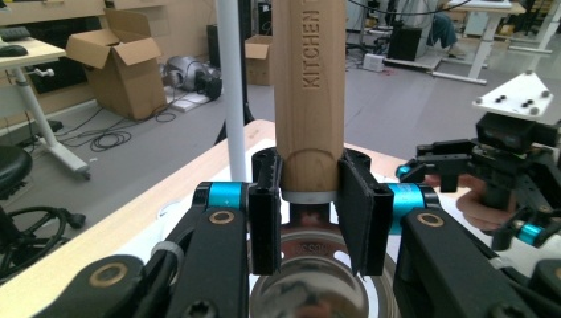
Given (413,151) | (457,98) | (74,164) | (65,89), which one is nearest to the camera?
(74,164)

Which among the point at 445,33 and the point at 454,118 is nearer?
the point at 454,118

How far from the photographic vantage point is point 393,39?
319.0 cm

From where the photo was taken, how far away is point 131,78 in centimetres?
187.4

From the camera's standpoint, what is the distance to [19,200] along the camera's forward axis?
1328mm

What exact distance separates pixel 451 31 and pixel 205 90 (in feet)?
10.16

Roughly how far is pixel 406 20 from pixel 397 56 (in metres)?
0.40

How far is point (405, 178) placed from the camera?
308mm

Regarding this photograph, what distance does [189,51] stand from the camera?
9.498 feet

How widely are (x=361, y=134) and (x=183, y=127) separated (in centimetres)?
120.1

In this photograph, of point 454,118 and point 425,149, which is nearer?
point 425,149

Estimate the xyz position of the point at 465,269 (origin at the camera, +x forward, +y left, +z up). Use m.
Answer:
(0.053, -0.034, -0.021)

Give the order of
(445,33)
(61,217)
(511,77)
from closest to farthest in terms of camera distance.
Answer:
(61,217)
(511,77)
(445,33)

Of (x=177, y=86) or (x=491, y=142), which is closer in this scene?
(x=491, y=142)

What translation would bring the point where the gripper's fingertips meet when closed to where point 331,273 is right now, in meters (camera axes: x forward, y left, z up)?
(-0.029, -0.005, -0.026)

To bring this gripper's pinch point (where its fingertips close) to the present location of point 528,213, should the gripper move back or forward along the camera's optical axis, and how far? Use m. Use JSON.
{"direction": "forward", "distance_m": 0.119}

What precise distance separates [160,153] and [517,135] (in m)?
1.69

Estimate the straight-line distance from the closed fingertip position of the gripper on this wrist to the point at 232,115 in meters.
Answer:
0.20

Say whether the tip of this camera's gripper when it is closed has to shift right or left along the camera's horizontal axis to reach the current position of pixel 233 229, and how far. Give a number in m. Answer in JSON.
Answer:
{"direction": "left", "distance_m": 0.020}

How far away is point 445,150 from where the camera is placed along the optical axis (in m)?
0.32

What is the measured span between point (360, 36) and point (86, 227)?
3.87 metres

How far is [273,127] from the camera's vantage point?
66.8 centimetres

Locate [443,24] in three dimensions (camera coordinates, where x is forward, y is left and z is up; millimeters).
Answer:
(3416, -1957, 1611)

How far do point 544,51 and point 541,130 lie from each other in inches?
199.98

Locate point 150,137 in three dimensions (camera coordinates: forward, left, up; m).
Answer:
(1.828, 0.833, 0.139)

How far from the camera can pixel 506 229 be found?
229mm

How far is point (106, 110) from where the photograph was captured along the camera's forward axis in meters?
2.15
